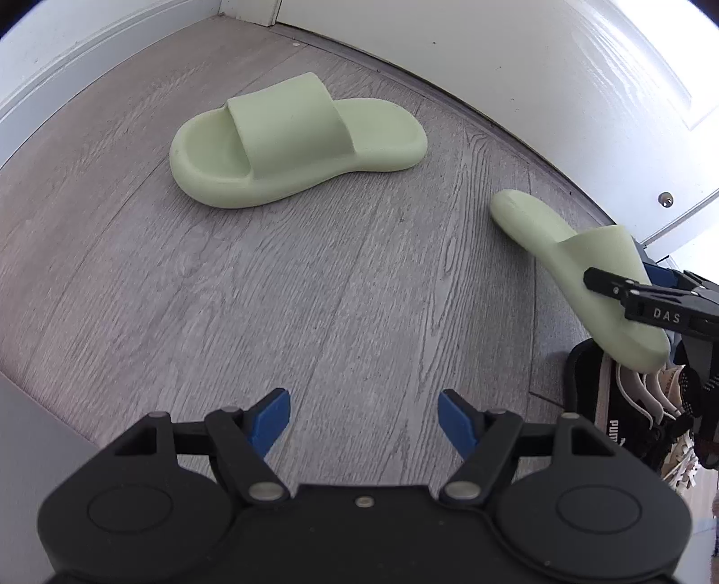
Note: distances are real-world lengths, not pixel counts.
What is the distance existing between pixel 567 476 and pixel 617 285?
22.0 centimetres

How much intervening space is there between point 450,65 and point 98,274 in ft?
1.760

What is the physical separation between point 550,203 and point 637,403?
33.5 cm

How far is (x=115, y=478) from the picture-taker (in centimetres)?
5.2

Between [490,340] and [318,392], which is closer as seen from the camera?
[318,392]

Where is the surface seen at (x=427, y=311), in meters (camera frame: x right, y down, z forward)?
(0.052, 0.000, 0.292)

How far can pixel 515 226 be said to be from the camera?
1.065ft

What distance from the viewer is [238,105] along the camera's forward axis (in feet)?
0.733

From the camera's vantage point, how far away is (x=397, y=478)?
0.765 ft

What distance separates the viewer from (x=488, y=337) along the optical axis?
0.309 meters

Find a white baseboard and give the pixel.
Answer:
[67, 67]

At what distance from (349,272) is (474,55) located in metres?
0.415

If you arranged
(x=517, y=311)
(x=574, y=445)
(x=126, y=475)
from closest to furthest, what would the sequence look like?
(x=126, y=475) < (x=574, y=445) < (x=517, y=311)

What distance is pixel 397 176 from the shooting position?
34.4 centimetres

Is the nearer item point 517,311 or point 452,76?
point 517,311

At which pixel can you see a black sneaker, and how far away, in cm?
(619, 404), 25.0 cm

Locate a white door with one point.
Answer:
(516,67)

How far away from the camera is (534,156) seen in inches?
19.74

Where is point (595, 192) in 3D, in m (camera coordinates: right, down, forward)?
(0.438, -0.229, 0.508)

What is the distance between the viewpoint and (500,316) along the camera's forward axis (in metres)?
0.325
